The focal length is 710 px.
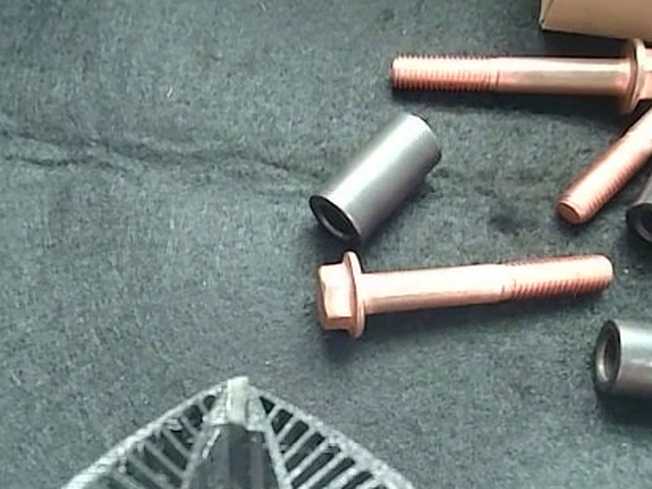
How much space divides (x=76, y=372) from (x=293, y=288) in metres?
0.056

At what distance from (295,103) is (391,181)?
4.3 cm

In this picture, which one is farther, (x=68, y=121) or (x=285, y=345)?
(x=68, y=121)

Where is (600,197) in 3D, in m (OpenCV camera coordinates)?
(0.070, -0.012, 0.185)

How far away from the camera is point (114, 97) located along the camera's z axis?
0.205 m

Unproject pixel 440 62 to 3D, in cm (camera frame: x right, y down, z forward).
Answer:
(3.2, -5.0, 20.2)

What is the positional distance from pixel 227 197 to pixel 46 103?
6.0cm

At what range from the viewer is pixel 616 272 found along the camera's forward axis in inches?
7.14

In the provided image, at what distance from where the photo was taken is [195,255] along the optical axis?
0.183m

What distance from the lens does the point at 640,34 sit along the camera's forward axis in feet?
0.697

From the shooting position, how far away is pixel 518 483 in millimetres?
159

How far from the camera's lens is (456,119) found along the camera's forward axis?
0.661ft

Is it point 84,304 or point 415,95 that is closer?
point 84,304

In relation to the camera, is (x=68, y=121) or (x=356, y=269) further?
(x=68, y=121)

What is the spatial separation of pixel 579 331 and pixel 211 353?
90 millimetres

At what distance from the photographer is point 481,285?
0.170 metres

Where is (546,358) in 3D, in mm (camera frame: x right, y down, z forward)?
(53, 27, 171)

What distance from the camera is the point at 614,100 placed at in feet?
0.670

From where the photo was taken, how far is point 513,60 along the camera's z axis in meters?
0.201
